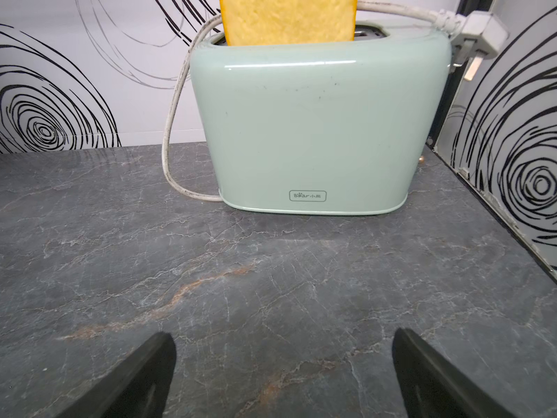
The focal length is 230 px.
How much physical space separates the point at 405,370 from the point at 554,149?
12.93 inches

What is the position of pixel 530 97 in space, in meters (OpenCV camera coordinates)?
(0.306, -0.126, 0.277)

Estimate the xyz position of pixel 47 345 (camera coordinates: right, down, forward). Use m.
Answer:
(-0.191, 0.105, 0.198)

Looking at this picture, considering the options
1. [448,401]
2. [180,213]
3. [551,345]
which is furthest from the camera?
[180,213]

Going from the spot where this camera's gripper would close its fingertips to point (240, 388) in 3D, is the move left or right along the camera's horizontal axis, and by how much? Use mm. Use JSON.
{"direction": "left", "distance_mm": 29}

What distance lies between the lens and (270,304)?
209 mm

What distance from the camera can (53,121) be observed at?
46.9 cm

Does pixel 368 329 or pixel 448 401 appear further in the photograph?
pixel 368 329

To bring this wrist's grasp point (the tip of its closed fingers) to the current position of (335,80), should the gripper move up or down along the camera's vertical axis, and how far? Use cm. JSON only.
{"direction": "up", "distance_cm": 14.1}

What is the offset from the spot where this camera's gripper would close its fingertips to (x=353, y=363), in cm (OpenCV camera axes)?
(5.3, 5.6, 7.7)

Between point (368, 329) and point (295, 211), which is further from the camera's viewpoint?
point (295, 211)

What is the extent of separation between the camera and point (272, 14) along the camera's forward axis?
187mm

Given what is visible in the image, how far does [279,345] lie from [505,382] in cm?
15.8

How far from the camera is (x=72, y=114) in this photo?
1.515 feet

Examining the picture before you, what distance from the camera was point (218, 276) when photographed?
234mm

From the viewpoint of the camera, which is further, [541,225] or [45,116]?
[45,116]

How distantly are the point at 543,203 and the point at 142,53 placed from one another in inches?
23.79

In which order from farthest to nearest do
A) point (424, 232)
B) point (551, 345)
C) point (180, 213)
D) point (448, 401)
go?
point (180, 213) → point (424, 232) → point (551, 345) → point (448, 401)

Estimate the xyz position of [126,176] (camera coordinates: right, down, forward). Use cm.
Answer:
(-23.9, -4.8, 37.4)

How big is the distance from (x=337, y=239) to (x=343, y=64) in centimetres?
15.5

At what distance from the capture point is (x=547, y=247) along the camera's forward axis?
10.42 inches

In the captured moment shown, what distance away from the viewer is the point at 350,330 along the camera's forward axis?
0.188 metres

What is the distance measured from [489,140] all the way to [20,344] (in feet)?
1.893

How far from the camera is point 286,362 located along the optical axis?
0.176 meters

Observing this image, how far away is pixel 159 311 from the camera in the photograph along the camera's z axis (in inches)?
8.33

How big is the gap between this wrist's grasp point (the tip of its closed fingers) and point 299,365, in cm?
9.9

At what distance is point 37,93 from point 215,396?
0.583 meters
